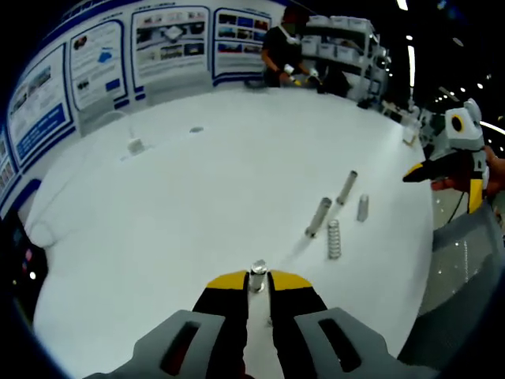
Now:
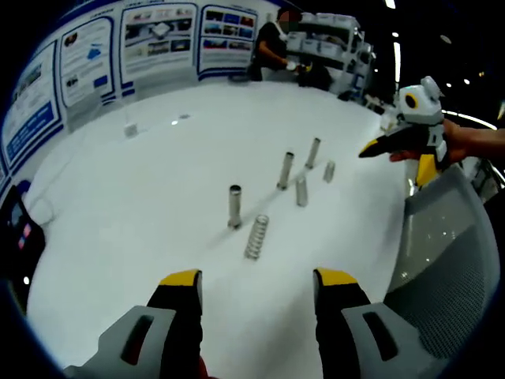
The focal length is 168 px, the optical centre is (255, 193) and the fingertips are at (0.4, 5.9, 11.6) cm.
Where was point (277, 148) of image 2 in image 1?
[300, 165]
